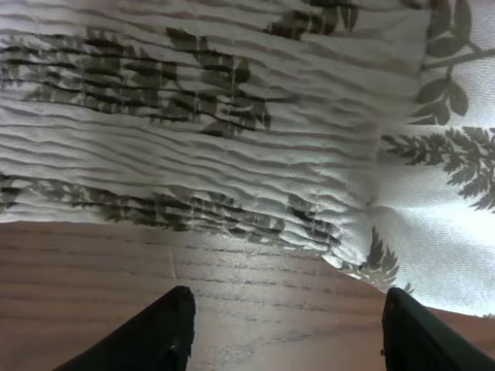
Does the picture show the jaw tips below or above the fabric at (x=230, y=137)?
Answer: below
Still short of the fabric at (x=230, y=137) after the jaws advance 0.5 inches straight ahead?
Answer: yes
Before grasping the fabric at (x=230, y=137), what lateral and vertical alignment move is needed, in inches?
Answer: 0.6 inches left and 1.6 inches up
